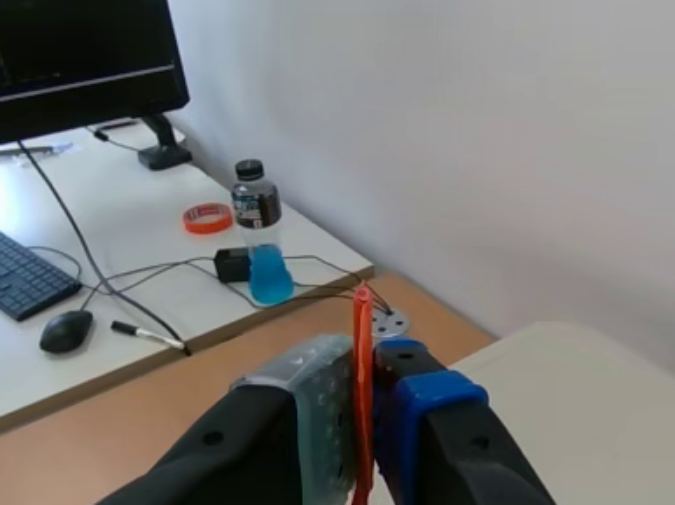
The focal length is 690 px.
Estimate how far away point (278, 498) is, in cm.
9.7
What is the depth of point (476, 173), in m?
0.92
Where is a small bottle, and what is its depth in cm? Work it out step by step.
Pixel: (257, 210)
Edges: (248, 159), (274, 302)
Size in pixels = √((274 − 248)² + (302 − 159)²) = 145 px
Real size ≈ 22.6 cm
Distance from the camera = focal length × real size ÷ size in pixels = 690 × 22.6 ÷ 145 = 107.5 cm
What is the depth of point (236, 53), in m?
1.29
